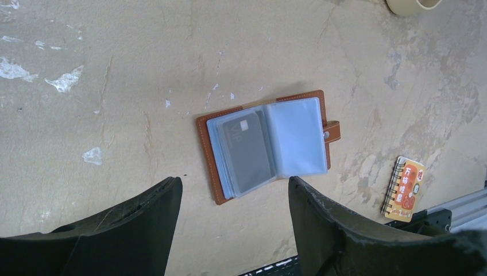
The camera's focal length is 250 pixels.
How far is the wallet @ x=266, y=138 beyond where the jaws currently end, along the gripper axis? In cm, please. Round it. 12 cm
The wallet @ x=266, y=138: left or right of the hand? right
